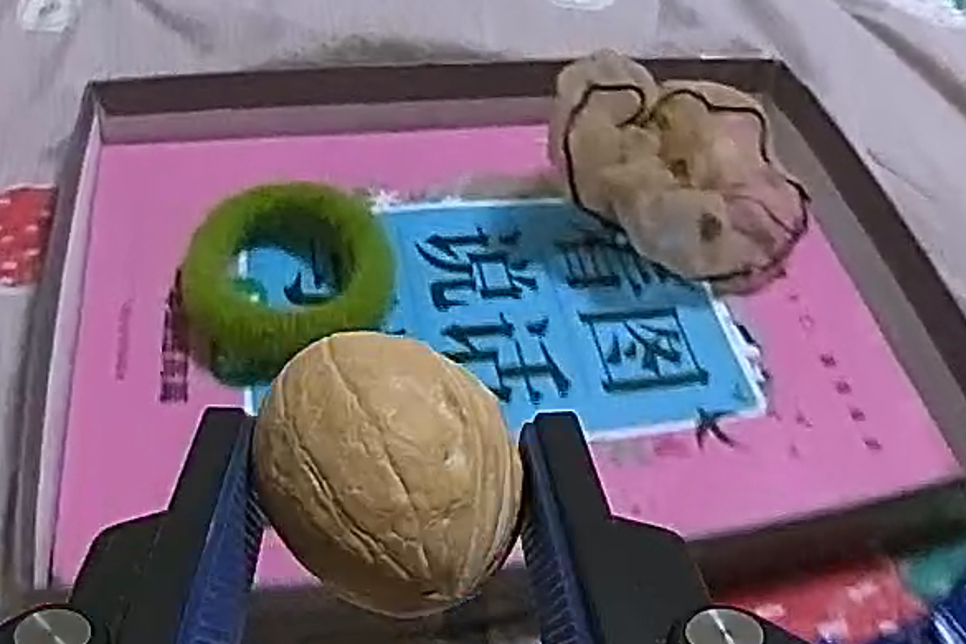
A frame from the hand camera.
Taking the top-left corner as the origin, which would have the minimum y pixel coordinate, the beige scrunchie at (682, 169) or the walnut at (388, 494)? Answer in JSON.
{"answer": "the beige scrunchie"}
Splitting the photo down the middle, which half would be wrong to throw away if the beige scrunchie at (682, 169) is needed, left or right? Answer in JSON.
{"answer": "right"}
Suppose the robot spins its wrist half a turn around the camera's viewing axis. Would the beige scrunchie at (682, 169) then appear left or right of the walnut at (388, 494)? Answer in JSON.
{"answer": "left"}
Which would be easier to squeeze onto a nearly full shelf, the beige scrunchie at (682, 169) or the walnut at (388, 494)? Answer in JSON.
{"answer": "the walnut"}
